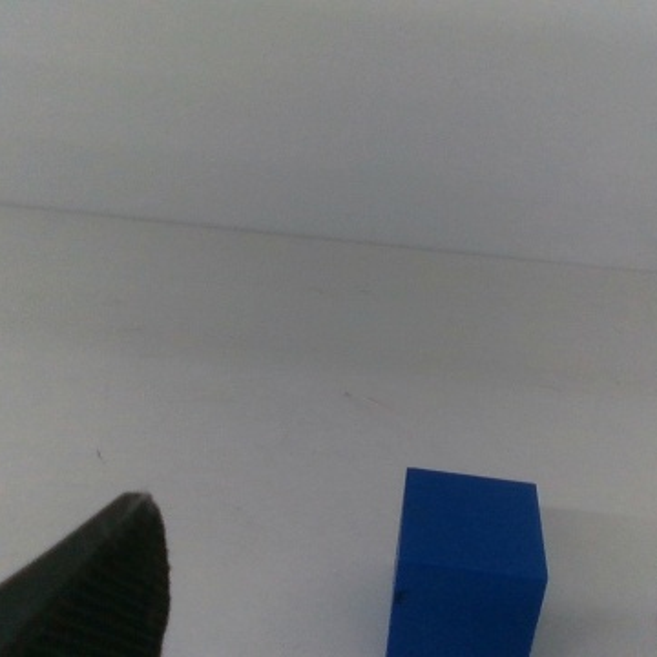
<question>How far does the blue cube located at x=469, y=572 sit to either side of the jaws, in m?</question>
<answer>0.024 meters to the right</answer>
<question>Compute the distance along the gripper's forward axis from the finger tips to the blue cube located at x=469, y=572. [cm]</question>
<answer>12.0 centimeters</answer>
